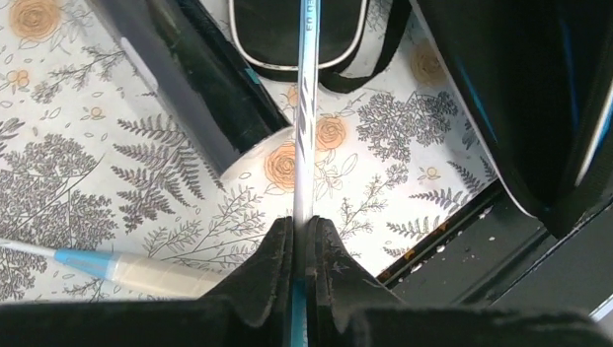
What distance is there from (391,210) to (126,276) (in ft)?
0.680

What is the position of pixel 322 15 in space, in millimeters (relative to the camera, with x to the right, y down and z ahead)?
(12, -120, 322)

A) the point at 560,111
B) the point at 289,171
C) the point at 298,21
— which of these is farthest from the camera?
the point at 289,171

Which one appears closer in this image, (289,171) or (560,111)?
(560,111)

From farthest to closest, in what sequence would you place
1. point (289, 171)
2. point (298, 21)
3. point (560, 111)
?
point (289, 171) → point (298, 21) → point (560, 111)

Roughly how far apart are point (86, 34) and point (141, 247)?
178 mm

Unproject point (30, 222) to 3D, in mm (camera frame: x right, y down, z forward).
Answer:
(-216, 38, 332)

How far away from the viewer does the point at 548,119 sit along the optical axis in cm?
27.9

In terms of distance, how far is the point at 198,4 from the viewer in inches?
11.97

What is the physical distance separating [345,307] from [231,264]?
274mm

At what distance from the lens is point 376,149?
1.134ft

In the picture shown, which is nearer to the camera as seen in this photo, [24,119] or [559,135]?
[559,135]

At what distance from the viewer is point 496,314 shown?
1.30 inches

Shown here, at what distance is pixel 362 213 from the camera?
34.2 centimetres

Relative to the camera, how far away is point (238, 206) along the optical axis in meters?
0.339

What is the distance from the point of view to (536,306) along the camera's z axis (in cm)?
33.9

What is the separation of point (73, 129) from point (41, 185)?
0.165ft

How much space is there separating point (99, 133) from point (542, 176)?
0.331 m

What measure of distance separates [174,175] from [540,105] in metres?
0.273

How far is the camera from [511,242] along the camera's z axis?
344mm

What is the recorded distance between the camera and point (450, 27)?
0.287 meters

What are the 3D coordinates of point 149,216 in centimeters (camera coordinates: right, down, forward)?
(-12.4, 3.4, 33.6)

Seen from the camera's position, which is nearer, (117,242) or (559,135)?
(559,135)
